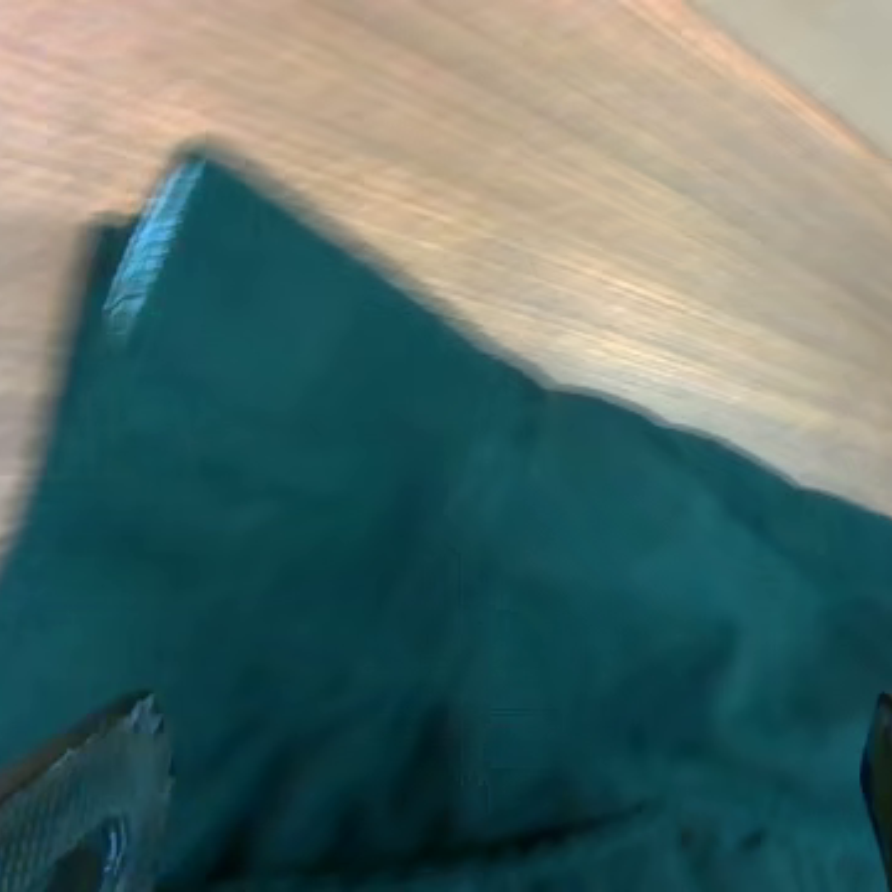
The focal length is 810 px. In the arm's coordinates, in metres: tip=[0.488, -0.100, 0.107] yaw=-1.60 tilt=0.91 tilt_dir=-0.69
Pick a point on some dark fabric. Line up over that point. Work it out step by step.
Dark fabric: at (514, 640)
Where the gripper would land: (211, 678)
Offset right in the picture ≈ 0.087 m
Offset up in the picture ≈ 0.008 m
Picture right, in the arm's axes = (cos(yaw), sin(yaw)) = (cos(-1.60), sin(-1.60)) = (-0.029, -1.000)
Picture up, in the arm's axes = (-sin(yaw), cos(yaw)) = (1.000, -0.029)
Move = offset right × picture right + offset up × picture up = 0.087 × (-0.029, -1.000) + 0.008 × (1.000, -0.029) = (0.005, -0.087) m
New position = tip + move = (0.488, -0.100) + (0.005, -0.087) = (0.493, -0.187) m
Length of the move = √(0.005² + (-0.087)²) = 0.087 m
Lined up before the move (within 0.02 m)? 0.087 ≥ 0.02, so no
